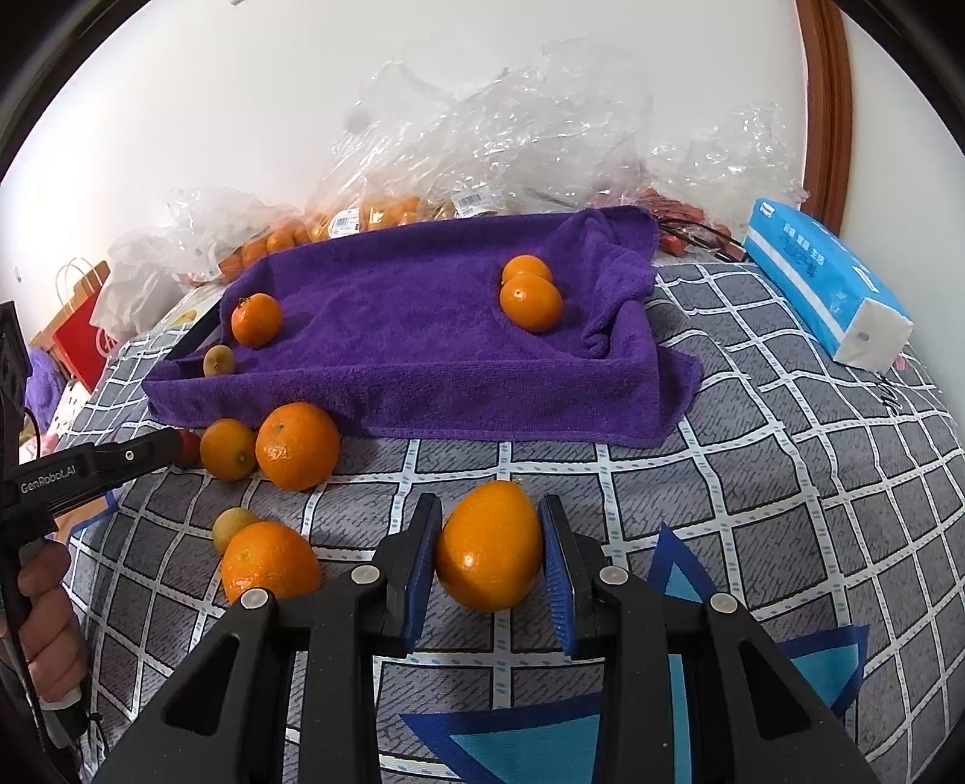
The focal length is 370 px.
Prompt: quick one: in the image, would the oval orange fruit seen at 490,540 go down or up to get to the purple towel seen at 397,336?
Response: up

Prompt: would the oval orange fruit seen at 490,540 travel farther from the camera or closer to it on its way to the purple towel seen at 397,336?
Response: farther

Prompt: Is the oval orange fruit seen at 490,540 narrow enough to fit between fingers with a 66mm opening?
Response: Yep.

